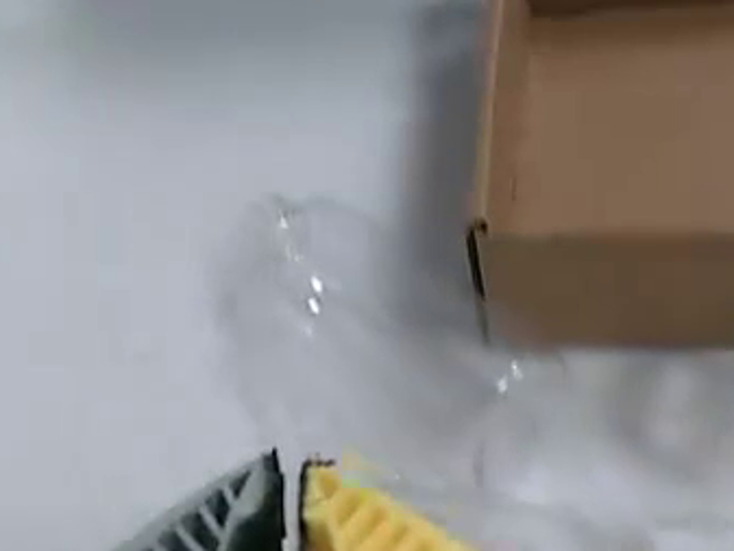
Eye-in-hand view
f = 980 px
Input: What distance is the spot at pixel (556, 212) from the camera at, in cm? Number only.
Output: 31.4
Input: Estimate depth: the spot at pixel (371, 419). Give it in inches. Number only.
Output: 11.1
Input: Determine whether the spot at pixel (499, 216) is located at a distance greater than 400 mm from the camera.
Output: No
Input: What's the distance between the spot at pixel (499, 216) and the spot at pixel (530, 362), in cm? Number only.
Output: 4.3
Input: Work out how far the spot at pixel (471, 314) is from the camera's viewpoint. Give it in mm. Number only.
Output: 300
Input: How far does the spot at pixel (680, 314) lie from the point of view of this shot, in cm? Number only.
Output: 27.2
